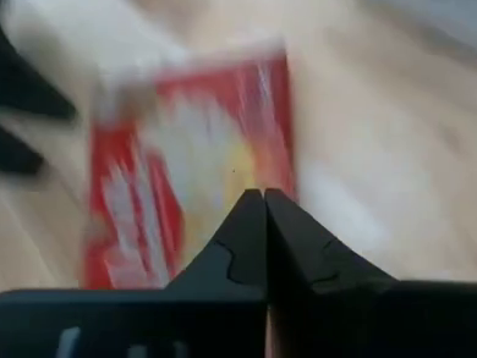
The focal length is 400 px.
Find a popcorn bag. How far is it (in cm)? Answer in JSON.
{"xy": [192, 139], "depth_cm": 18.0}
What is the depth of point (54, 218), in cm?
21.9
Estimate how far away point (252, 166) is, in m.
0.168
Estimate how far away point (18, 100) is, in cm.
22.0
